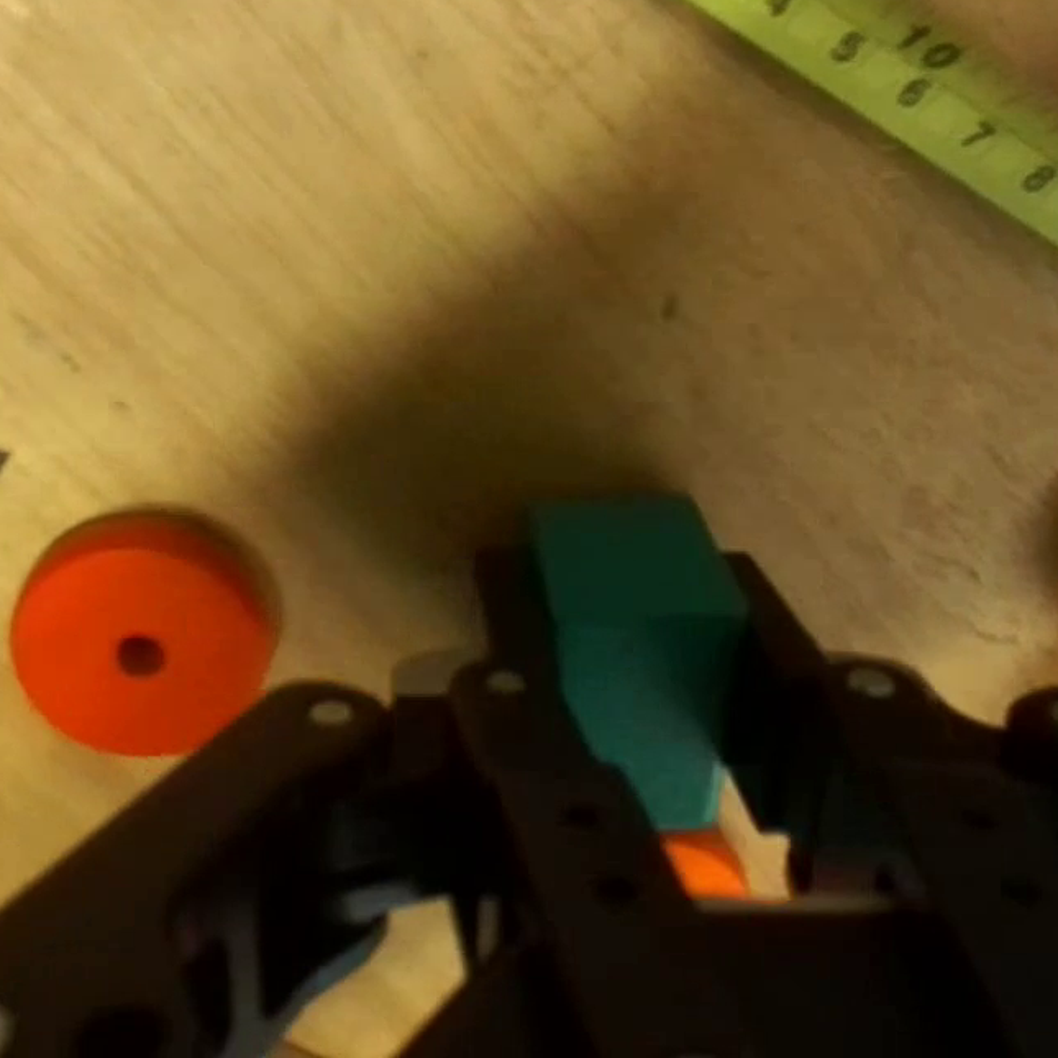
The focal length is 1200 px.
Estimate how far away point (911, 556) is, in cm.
17.6
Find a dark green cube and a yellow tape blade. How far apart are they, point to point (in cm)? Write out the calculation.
Dark green cube: pixel (652, 683), depth ~ 14.4 cm
Yellow tape blade: pixel (906, 82), depth ~ 13.9 cm
Offset in the image plane ~ 7.6 cm
Depth offset = 14.4 - 13.9 = 0.5 cm
Straight-line distance = sqrt(offset in the image plane**2 + depth offset**2) = sqrt(7.6**2 + 0.5**2) = 7.6 cm
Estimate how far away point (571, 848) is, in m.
0.093
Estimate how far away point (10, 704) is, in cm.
18.5
